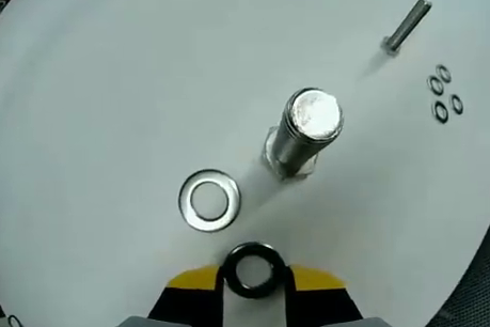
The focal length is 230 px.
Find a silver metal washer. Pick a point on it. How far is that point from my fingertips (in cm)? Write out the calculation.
Where the fingertips would meet: pixel (247, 255), depth ~ 12.4 cm
Silver metal washer: pixel (214, 176), depth ~ 13.2 cm
Ahead = object depth - fingertip depth = 13.2 - 12.4 = 0.8 cm
Right of the fingertips ~ -2.0 cm
Down from the fingertips ~ -4.5 cm
Straight-line distance = sqrt(ahead**2 + right**2 + down**2) = sqrt(0.8**2 + (-2.0)**2 + (-4.5)**2) = 5.0 cm
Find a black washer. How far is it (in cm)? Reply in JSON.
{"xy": [259, 249], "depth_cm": 12.4}
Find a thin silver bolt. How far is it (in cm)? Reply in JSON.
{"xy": [392, 43], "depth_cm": 13.3}
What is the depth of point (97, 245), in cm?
12.8
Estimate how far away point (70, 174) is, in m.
0.134
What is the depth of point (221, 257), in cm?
12.6
